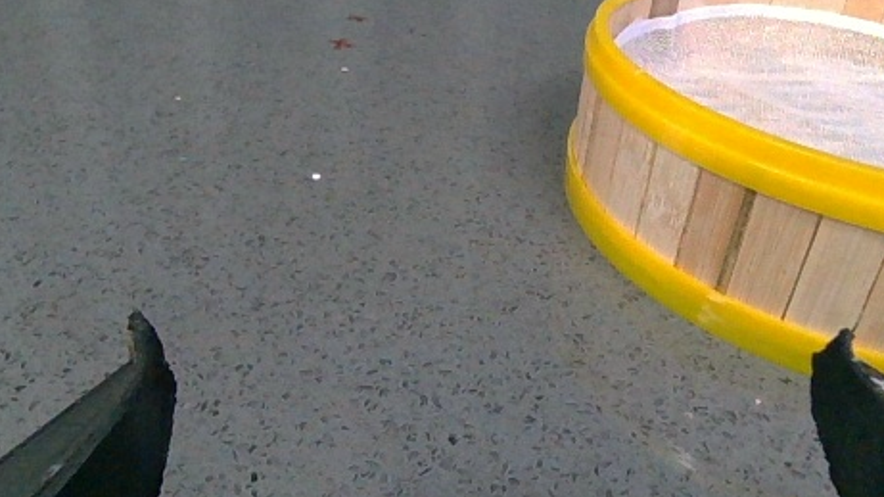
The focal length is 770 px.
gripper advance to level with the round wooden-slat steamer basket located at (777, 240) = 4.2 inches
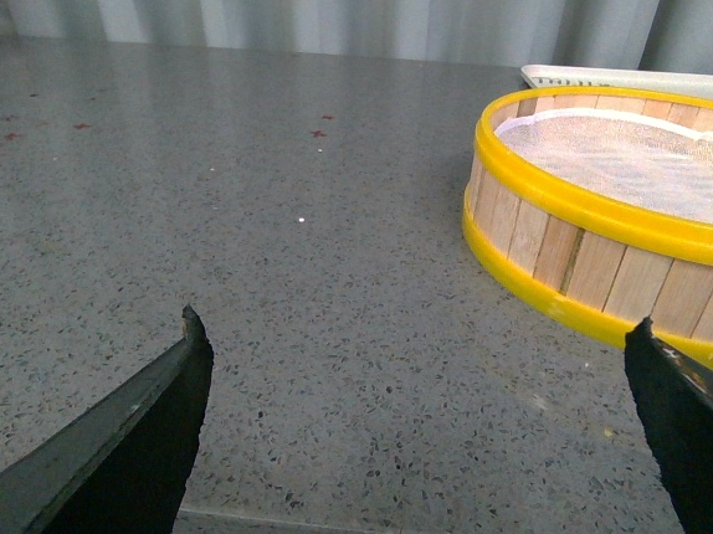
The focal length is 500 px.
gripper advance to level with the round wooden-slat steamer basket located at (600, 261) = 4.2 inches
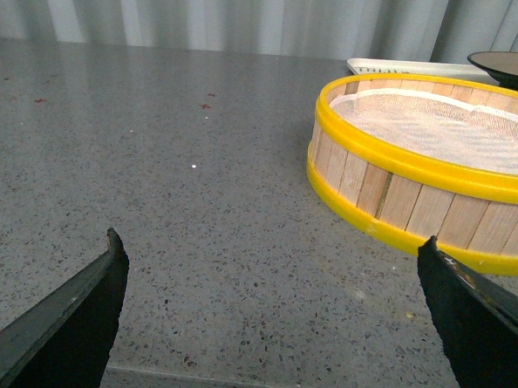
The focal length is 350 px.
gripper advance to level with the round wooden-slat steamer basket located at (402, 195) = 4.3 inches
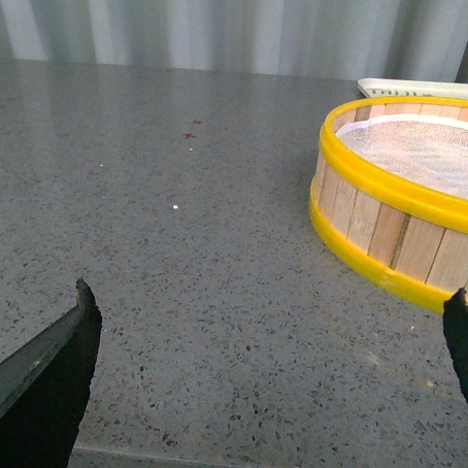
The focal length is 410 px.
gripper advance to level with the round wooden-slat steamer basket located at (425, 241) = 4.2 inches
